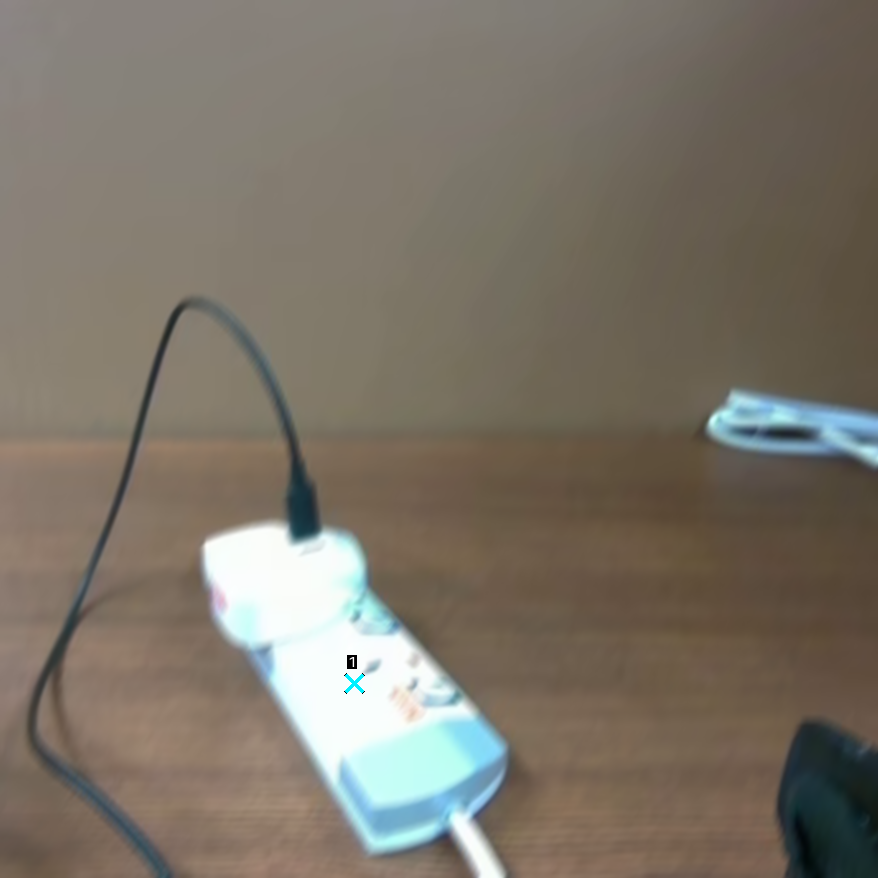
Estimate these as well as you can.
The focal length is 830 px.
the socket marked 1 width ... 6.6 cm
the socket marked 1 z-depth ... 35.0 cm
